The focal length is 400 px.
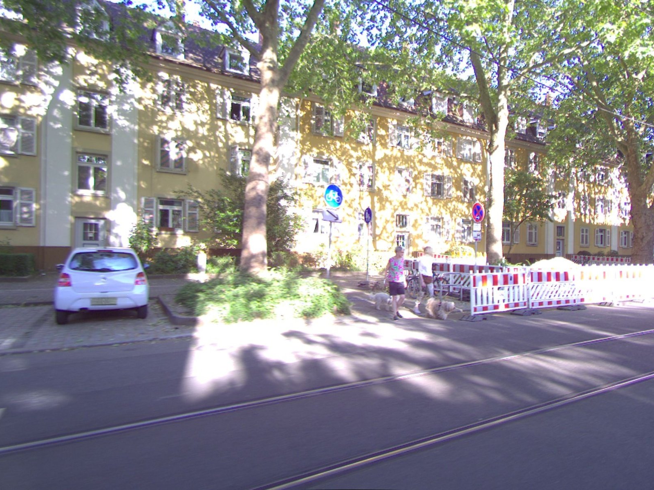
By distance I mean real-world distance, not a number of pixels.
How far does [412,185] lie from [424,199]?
133 centimetres

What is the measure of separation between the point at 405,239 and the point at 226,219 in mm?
12935

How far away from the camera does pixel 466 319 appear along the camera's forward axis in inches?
337

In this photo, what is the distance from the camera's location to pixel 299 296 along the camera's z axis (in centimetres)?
917

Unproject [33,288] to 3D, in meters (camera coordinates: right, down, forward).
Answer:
(-8.28, 1.20, 12.00)

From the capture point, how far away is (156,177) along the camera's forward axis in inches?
806

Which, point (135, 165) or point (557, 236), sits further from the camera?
point (557, 236)

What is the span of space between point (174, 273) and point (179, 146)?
709 cm

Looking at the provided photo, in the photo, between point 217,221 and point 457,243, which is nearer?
point 217,221

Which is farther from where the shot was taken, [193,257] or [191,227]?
[191,227]

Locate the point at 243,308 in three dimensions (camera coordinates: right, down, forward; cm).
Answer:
(-172, 128, 851)

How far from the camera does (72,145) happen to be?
18.8 meters

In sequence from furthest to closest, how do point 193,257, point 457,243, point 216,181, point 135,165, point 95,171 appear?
point 457,243, point 95,171, point 216,181, point 135,165, point 193,257

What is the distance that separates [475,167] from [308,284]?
2448 cm

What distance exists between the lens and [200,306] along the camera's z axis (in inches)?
332

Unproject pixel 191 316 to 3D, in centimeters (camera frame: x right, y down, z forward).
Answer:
(-264, 135, 811)

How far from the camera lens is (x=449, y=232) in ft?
94.6

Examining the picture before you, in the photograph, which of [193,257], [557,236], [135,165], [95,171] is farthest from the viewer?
[557,236]

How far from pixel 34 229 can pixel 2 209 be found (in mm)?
1426

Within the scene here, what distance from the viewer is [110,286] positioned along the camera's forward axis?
27.2 feet

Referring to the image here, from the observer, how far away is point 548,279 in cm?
1046

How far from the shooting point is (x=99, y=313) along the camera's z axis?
8.60m

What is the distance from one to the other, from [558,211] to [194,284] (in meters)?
34.6
